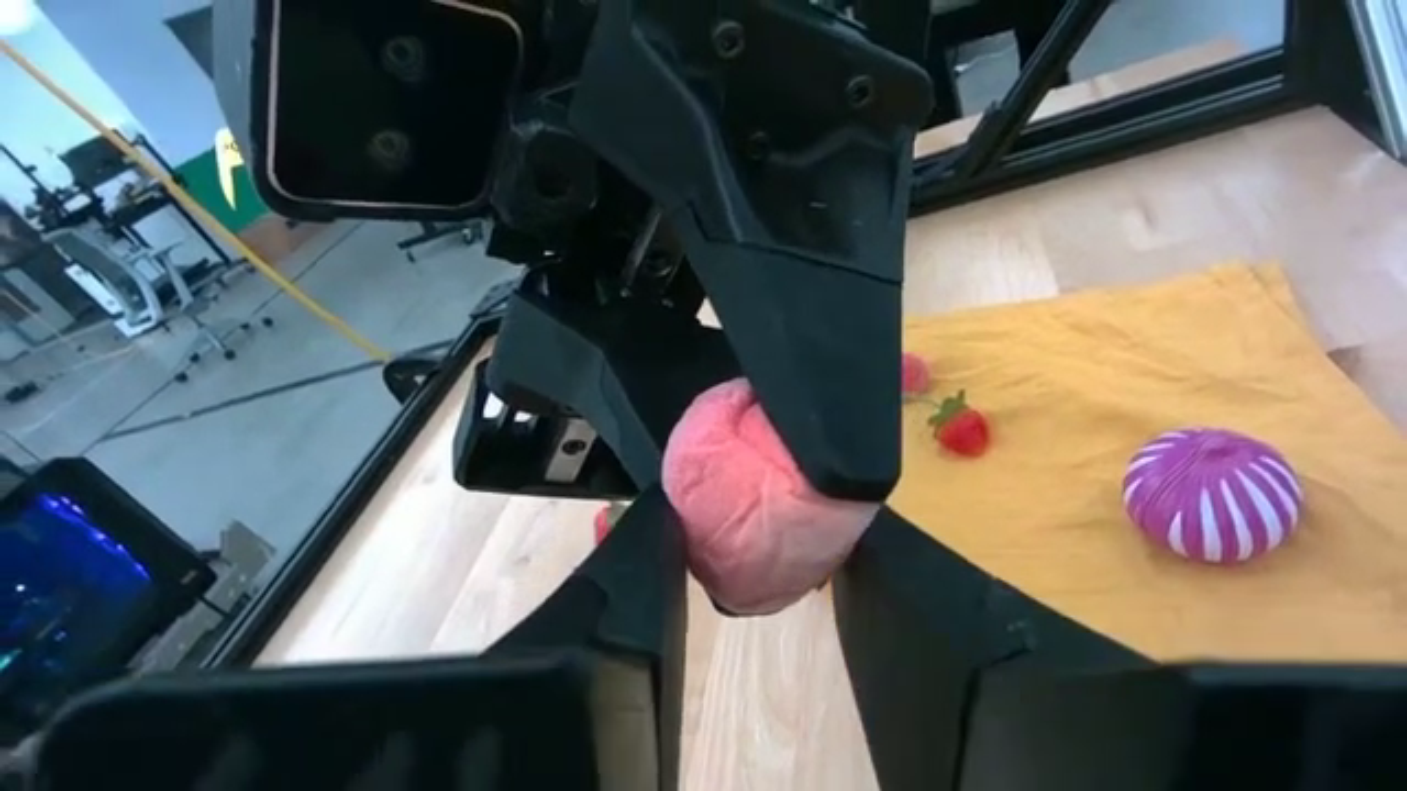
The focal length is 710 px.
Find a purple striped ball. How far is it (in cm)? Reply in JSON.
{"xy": [1214, 495], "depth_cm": 25.3}
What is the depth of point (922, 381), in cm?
40.5
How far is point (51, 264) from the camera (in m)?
4.302
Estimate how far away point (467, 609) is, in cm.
43.1
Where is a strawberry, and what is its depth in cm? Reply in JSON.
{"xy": [959, 425], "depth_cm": 36.1}
